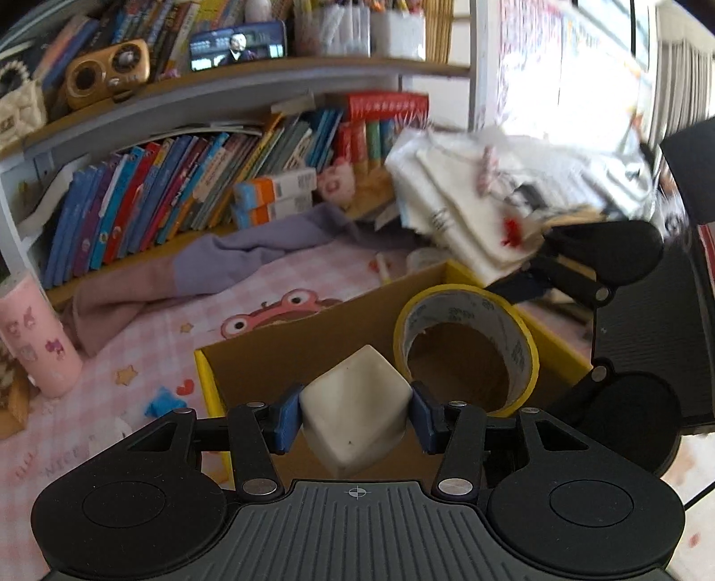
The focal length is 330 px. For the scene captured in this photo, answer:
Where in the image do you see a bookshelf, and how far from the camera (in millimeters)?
[179, 197], 505 millimeters

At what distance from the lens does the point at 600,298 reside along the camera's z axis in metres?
0.126

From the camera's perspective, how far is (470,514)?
0.051 metres

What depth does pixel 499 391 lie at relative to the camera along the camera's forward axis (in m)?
0.286

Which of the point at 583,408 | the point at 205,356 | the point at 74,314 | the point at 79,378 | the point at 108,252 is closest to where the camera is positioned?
the point at 583,408

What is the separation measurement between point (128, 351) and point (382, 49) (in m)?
0.625

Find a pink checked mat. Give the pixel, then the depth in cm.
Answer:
(148, 340), 39.0 cm

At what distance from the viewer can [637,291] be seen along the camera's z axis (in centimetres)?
10.7

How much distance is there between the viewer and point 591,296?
133mm

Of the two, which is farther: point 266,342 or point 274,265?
point 274,265

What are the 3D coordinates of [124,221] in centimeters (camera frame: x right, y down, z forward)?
(-41.2, -15.1, 46.6)

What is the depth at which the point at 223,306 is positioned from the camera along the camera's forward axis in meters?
0.445

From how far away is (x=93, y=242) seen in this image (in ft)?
1.462

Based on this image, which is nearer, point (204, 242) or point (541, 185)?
point (204, 242)

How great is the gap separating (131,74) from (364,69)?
420 mm

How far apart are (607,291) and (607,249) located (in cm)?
2.5

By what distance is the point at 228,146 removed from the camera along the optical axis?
0.507 m

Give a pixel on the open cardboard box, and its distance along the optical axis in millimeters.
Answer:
[286, 353], 260 millimeters

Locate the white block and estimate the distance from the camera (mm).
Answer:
[355,409], 127 mm

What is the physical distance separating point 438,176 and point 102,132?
0.664m

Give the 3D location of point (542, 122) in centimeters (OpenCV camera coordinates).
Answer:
(80.3, -81.3, 113.7)
